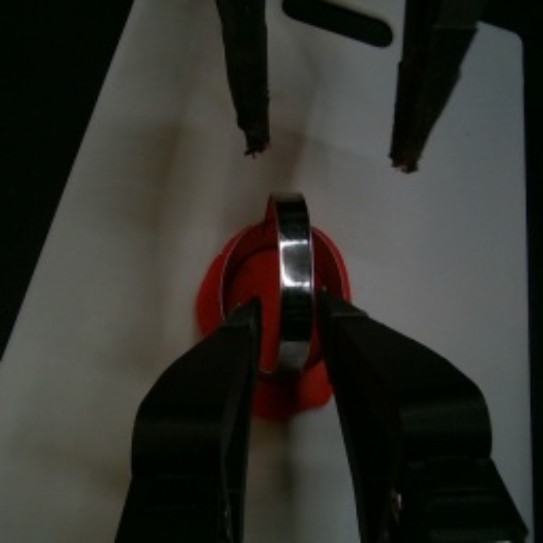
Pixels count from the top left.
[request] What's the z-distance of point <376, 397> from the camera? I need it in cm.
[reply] 8.3
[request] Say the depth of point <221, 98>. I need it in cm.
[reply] 22.0
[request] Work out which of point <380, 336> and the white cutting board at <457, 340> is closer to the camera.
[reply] point <380, 336>
